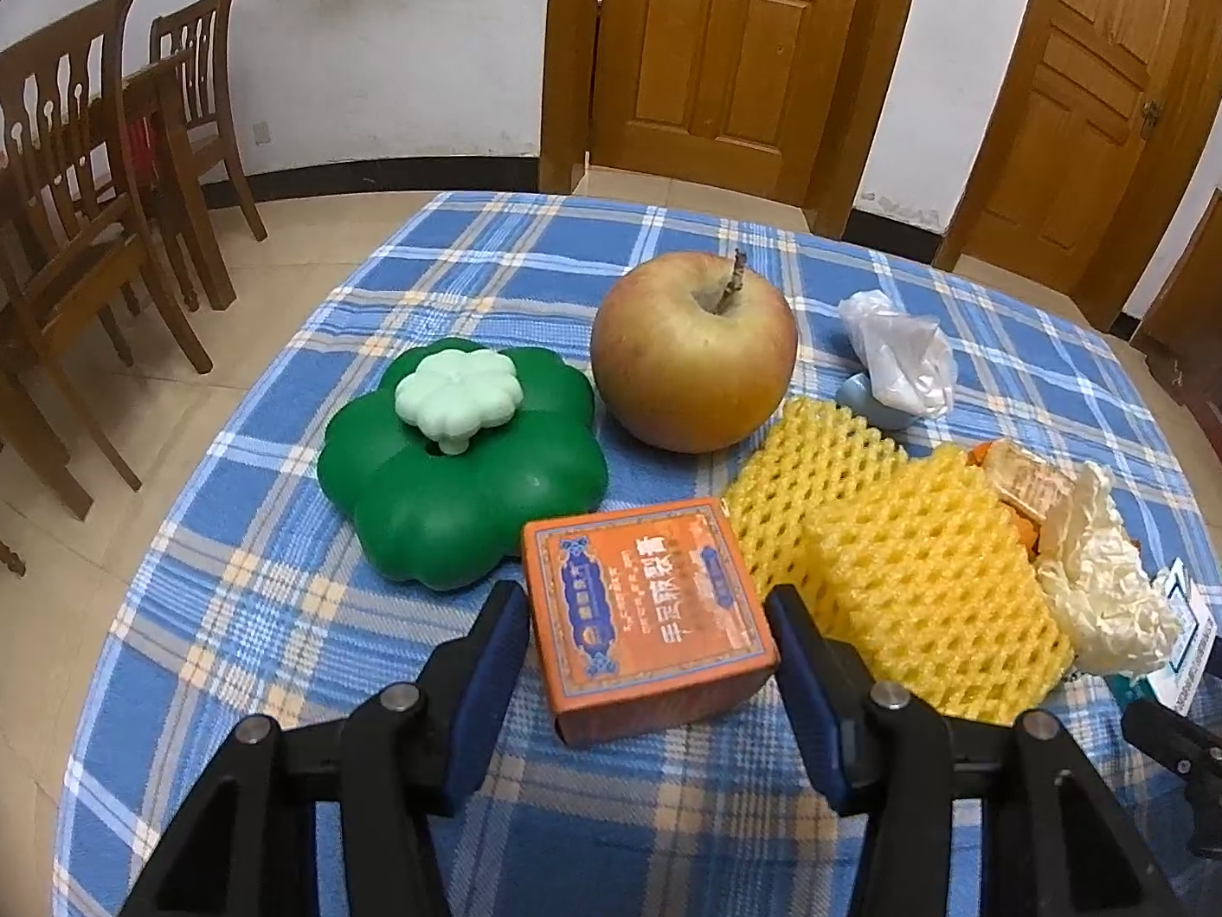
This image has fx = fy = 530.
The width across the apple works out to 6.6 cm.
Of the green pumpkin toy and the orange box, the camera is closer to the orange box.
From the lens, the apple is about 15.2 cm away.
